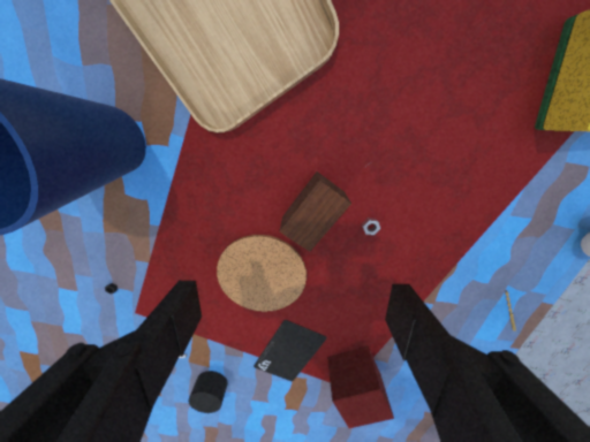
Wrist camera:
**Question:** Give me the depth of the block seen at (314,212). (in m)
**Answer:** Depth: 0.175 m.

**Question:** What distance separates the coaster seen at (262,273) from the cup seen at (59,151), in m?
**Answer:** Best guess: 0.165 m.

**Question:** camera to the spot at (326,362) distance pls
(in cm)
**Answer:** That's 28.2 cm.

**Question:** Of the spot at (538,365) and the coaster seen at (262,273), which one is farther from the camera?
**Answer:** The spot at (538,365) is deeper.

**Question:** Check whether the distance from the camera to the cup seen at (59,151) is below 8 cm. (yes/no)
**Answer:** No.

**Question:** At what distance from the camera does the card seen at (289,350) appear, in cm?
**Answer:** That's 27.5 cm.

